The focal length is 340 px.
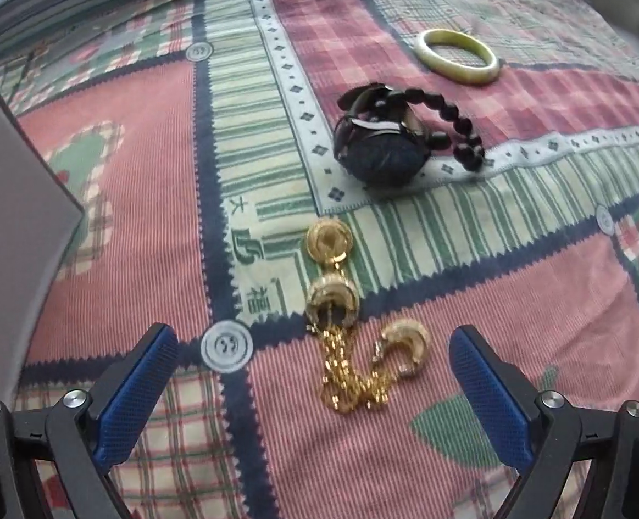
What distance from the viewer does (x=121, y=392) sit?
2.90 inches

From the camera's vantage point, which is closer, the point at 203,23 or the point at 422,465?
the point at 422,465

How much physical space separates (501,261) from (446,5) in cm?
31.9

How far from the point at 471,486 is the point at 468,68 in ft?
0.90

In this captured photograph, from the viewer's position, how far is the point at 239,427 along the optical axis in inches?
4.98

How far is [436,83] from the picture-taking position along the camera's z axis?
0.22m

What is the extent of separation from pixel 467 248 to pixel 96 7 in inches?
19.89

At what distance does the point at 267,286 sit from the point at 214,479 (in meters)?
0.09

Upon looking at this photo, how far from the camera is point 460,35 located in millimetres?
247

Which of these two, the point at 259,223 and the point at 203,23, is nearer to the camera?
the point at 259,223

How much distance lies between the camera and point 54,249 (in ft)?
0.49

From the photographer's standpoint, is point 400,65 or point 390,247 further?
point 400,65

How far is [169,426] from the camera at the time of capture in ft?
0.41

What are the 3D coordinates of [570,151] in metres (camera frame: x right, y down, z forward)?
(0.190, -0.076, 0.194)

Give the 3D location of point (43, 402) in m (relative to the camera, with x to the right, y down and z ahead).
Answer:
(-0.141, 0.078, 0.121)

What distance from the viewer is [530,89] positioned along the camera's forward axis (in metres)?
0.23

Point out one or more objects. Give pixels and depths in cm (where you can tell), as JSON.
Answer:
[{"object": "gold chain jewelry", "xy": [342, 335]}, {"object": "green bangle", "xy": [457, 52]}, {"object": "patchwork bed cover", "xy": [479, 445], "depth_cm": 12.3}, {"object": "dark bead bracelet", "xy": [457, 127]}]

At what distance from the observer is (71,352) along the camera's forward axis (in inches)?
5.32
